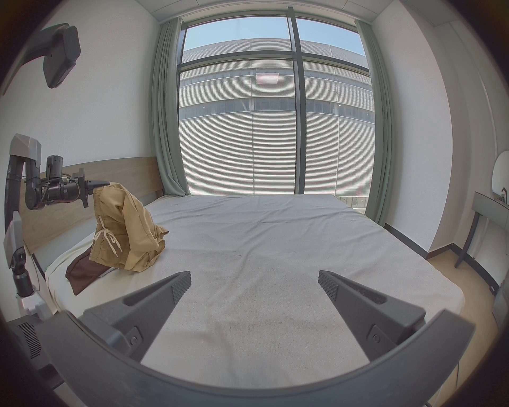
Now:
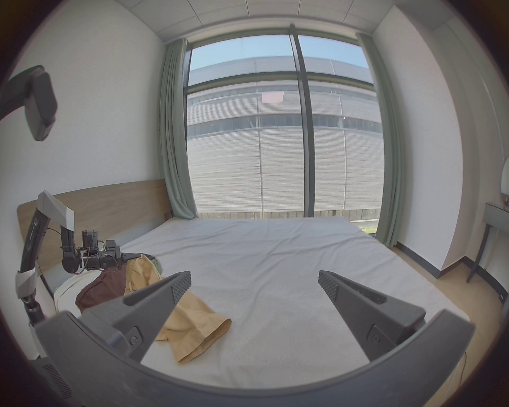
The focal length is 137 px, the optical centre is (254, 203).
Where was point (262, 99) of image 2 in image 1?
[257, 82]
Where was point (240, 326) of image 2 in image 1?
[230, 282]
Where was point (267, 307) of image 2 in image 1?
[258, 265]
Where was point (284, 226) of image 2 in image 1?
[274, 202]
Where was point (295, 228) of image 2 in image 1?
[285, 204]
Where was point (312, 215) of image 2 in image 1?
[302, 194]
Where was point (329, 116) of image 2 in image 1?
[324, 103]
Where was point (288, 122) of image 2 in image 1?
[281, 106]
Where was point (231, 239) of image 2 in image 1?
[223, 212]
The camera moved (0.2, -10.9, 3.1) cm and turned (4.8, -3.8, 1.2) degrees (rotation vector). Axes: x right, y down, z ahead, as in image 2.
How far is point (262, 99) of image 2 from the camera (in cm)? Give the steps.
In image 1: (257, 82)
Lens distortion: too large to triangulate
Depth ≈ 133.4 cm
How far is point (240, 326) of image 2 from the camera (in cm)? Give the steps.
In image 1: (230, 282)
Lens distortion: too large to triangulate
Depth ≈ 34.5 cm
